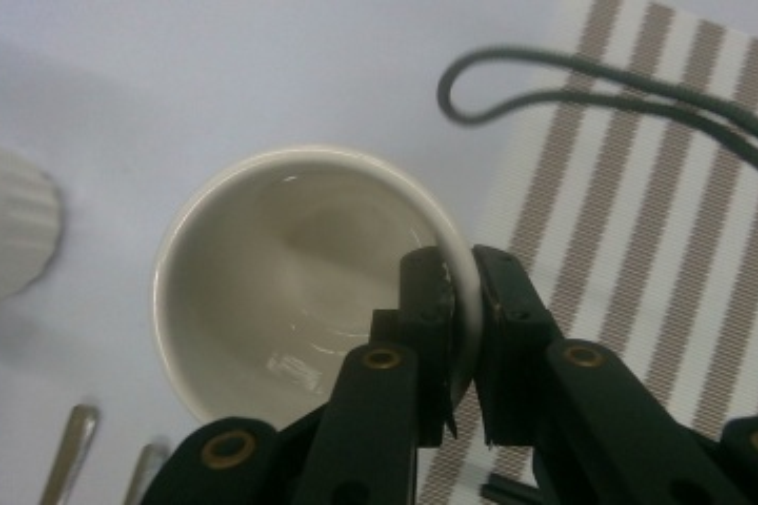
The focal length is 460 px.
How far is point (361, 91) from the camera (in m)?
0.190
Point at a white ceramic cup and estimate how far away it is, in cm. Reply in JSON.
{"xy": [291, 236], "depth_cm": 14.4}
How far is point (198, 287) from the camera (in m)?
0.115
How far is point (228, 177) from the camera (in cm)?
10.0
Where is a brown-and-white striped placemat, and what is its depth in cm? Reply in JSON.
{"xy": [691, 268], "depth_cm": 18.3}
